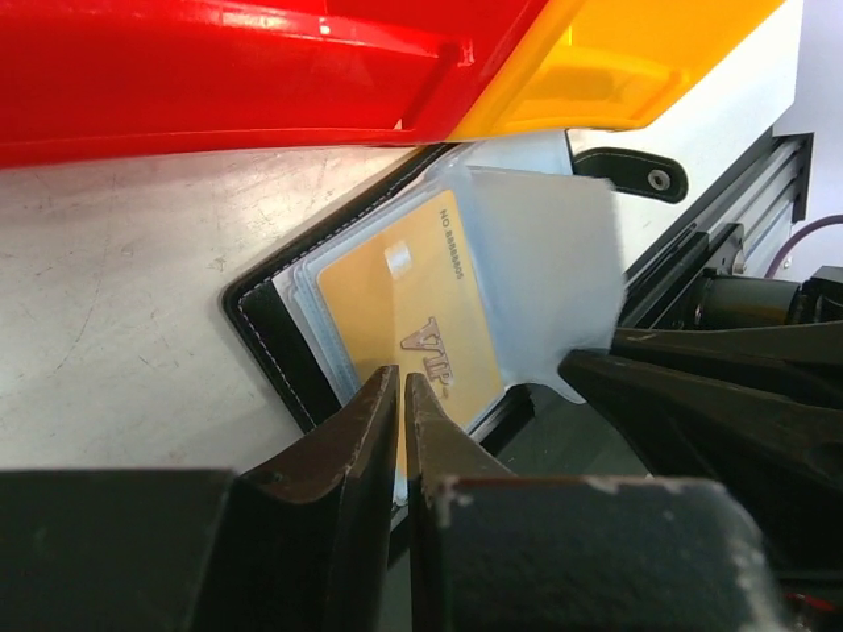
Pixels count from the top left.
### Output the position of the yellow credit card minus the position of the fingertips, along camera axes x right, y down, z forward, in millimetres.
(0, -25, 10)

